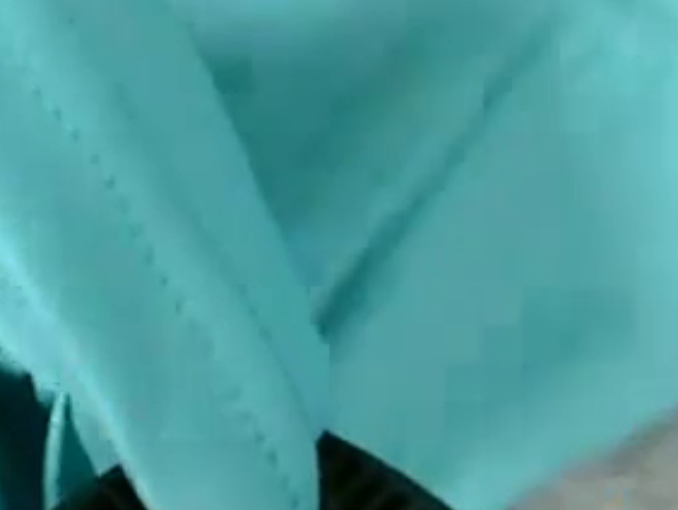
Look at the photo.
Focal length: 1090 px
Input: Roughly how far is the spot at (x=445, y=3) from the teal shirt near (x=571, y=191) in the actual scene in centimeters? Round it. Number only.
Output: 4
Input: What's the camera depth reading for the teal shirt near (x=571, y=191) in centimeters? Round it. Number only.
Output: 21
Input: What's the depth of the spot at (x=445, y=3) in this frame in centimeters? Round it. Number only.
Output: 21
Input: For my depth test, please say which of the spot at (x=366, y=484) and the spot at (x=671, y=292) is the farther object.
Output: spot at (x=671, y=292)
Input: Depth of the spot at (x=595, y=152) from the viewer in centimeters? Round it. Number only.
Output: 21
Input: distance camera the spot at (x=445, y=345)
(Unit: centimeters) Round it. Number only.
Output: 21
Input: Which is nearer to the camera, would you say: the spot at (x=263, y=92) or the spot at (x=330, y=477)?
Output: spot at (x=330, y=477)
